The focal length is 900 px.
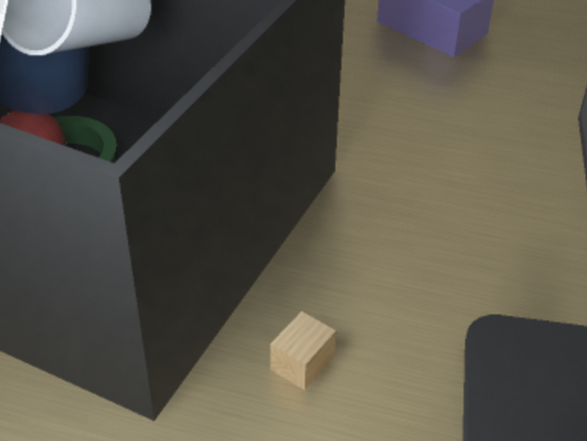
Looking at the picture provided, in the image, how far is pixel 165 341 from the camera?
1.968 feet

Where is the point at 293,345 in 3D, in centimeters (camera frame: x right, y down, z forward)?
(0.0, 8.8, 63.9)

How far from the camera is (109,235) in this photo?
51.3cm

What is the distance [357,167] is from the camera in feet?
2.72

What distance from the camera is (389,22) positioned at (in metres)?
1.00

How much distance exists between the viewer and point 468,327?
0.68 meters

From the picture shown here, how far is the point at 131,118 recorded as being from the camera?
872 millimetres

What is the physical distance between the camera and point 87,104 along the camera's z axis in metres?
0.89

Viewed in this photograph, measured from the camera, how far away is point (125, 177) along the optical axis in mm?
483

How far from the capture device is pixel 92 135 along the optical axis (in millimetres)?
827
